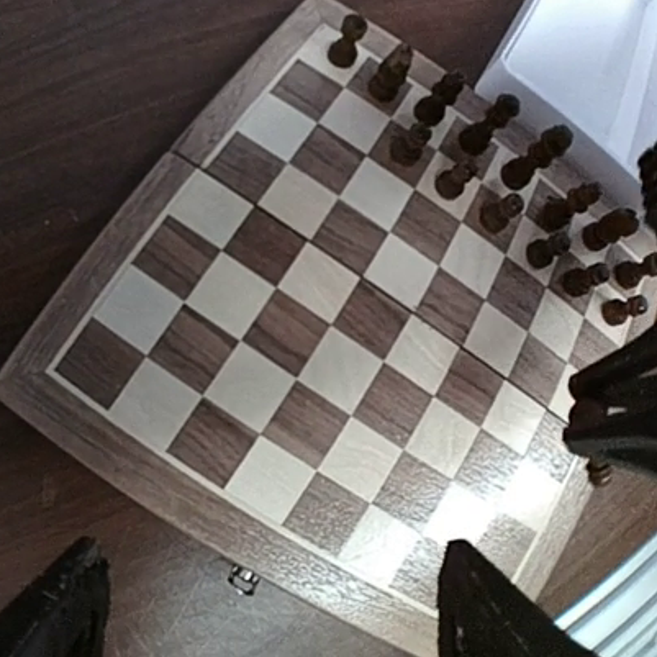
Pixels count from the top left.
Which way is the dark pawn at pixel x=343, y=54, left or right of the gripper jaws?

Right, that's it.

How far must I push the gripper forward so the fingertips line up with the chessboard at pixel x=295, y=351 (centimeters)? Round it.

Something like 15 centimetres.

How far does the TCP still need to travel forward to reach the level of the dark pawn at pixel x=343, y=54 (centimeters)? Round it.

25 centimetres from the fingertips.

Could you work out how far sideways the hand must move to line up with the chessboard at pixel x=295, y=351 (centimeters)? Round it.

Around 1 centimetre to the right.

